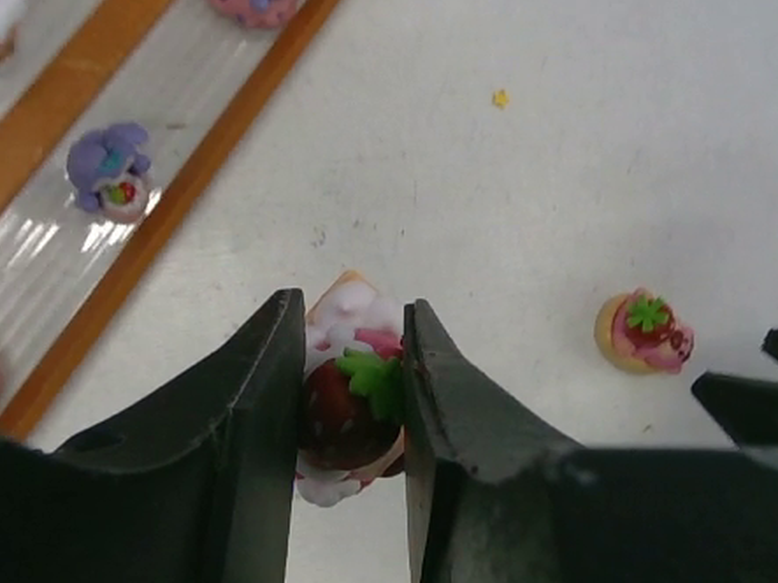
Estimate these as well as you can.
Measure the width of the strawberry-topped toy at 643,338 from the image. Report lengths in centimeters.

6.3 centimeters

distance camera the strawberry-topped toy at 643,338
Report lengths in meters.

0.441 meters

